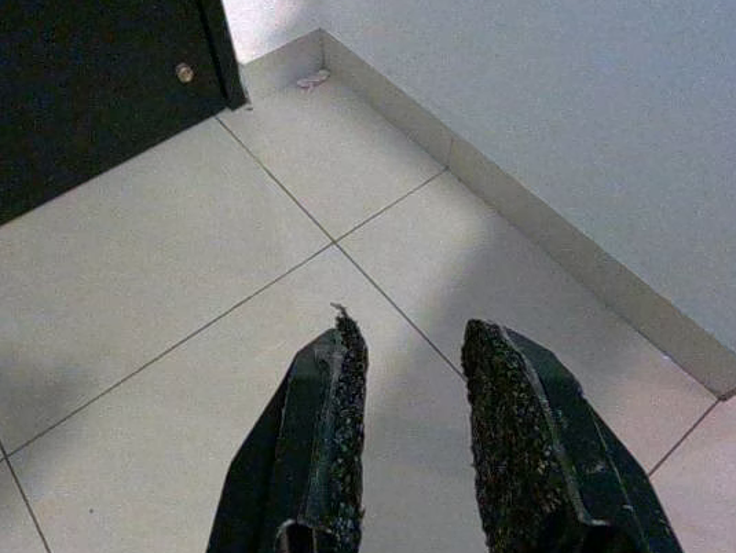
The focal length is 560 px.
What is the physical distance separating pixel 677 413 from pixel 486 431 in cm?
84.3

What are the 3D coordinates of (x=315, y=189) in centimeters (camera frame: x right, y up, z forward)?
(-9.5, 16.4, 102.4)

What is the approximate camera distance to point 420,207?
999mm

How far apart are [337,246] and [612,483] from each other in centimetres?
89.5

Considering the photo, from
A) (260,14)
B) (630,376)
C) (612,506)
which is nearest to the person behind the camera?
(612,506)

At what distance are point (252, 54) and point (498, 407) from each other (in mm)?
1117

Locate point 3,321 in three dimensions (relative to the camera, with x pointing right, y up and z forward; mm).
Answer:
(-596, -73, 898)

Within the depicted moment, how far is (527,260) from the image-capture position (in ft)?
3.070

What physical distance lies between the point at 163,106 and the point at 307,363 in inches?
41.77

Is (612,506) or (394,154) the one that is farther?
(394,154)

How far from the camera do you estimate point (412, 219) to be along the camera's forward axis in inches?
38.77

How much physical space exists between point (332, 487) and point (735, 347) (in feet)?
2.817

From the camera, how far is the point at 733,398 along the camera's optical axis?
80.4 cm

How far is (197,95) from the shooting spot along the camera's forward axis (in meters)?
1.057

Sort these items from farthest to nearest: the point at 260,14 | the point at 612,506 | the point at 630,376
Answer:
the point at 260,14, the point at 630,376, the point at 612,506

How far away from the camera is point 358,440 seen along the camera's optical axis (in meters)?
0.093

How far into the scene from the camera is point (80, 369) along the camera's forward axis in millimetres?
855

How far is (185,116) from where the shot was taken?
107.5cm

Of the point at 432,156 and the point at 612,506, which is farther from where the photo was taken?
the point at 432,156

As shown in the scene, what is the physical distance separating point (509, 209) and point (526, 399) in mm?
922

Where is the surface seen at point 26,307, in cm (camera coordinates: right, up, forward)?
(-56.4, -5.1, 90.9)

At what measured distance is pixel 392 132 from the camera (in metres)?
1.096

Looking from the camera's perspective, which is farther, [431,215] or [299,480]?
[431,215]
